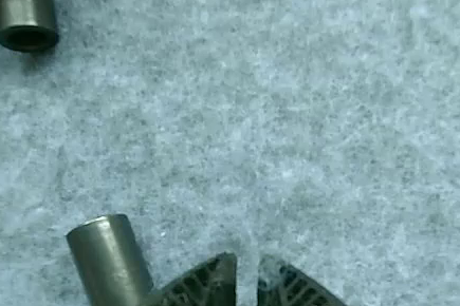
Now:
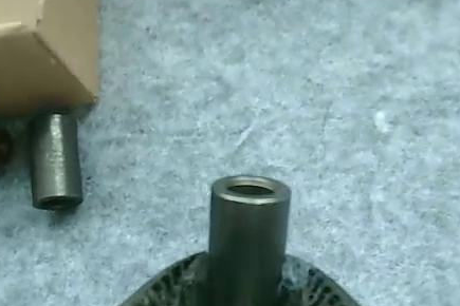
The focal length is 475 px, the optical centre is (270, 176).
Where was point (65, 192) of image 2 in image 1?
[33, 21]
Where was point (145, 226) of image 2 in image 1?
[135, 65]
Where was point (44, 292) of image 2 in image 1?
[24, 145]
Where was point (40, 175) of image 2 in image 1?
[4, 4]
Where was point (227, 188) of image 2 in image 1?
moved
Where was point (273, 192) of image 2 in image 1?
moved
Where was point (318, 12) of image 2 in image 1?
out of view
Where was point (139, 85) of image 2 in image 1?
out of view
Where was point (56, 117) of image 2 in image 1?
out of view
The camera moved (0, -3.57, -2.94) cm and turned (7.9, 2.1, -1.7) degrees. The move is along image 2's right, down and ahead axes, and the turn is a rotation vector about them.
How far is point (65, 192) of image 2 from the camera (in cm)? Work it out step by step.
Match in image 1: (33, 21)
Lens distortion: small
Corrected for the turn = (33, 21) rotated by (-7.9, -2.1, 1.7) degrees = (23, 82)
Disparity in y = 82 - 192 = -110 px
Pixels from centre = 82 - 176 = -94 px
Depth = (focal length * move down - pixels from centre * move ahead) / disparity = (475 * (-3.57) - (-94) * (-2.94)) / (-110) = (-1695.75 - 276.36) / (-110) = -1972.11 / (-110) = 17.9 cm
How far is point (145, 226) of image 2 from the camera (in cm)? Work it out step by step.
Match in image 1: (135, 65)
Lens distortion: small
Corrected for the turn = (135, 65) rotated by (-7.9, -2.1, 1.7) degrees = (122, 127)
Disparity in y = 127 - 226 = -99 px
Pixels from centre = 127 - 176 = -49 px
Depth = (focal length * move down - pixels from centre * move ahead) / disparity = (475 * (-3.57) - (-49) * (-2.94)) / (-99) = (-1695.75 - 144.06) / (-99) = -1839.81 / (-99) = 18.6 cm
